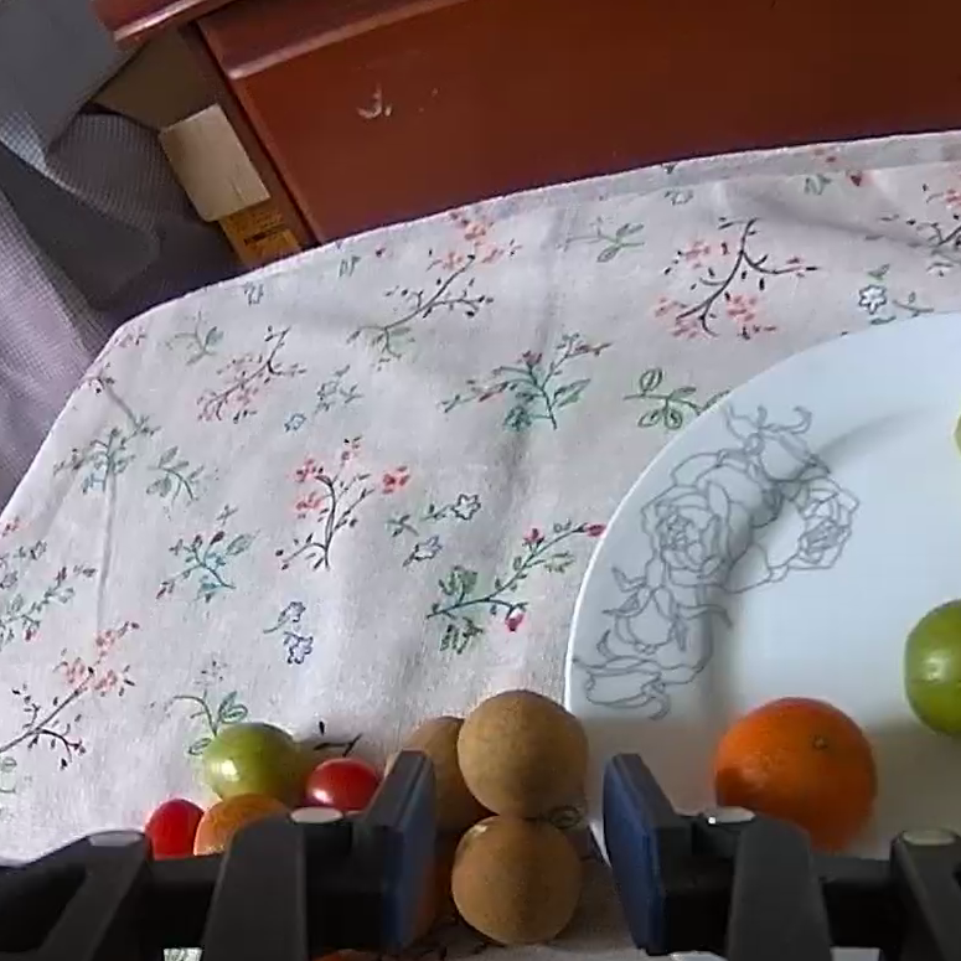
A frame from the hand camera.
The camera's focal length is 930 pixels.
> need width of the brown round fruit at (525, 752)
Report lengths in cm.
2.6 centimetres
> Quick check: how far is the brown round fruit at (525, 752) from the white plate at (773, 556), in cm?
8.8 centimetres
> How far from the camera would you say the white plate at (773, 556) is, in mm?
226 millimetres
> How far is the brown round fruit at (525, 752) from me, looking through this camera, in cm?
17.9 centimetres
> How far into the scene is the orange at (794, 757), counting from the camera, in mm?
164 millimetres
